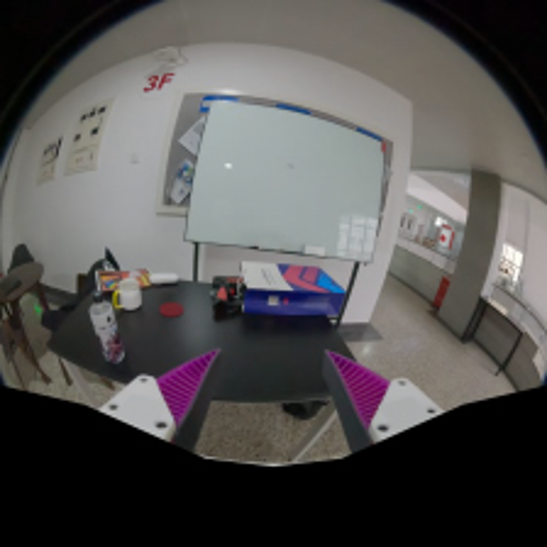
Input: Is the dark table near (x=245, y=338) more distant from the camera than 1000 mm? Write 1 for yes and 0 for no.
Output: 0
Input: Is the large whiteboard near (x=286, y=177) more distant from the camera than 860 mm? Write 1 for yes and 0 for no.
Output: 1
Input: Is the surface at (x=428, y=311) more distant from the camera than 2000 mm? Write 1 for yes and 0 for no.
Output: 1
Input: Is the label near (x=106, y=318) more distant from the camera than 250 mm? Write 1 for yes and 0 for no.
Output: 1
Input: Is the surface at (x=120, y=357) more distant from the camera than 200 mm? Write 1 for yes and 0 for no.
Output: 1
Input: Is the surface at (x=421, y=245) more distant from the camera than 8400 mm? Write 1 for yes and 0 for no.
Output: 0
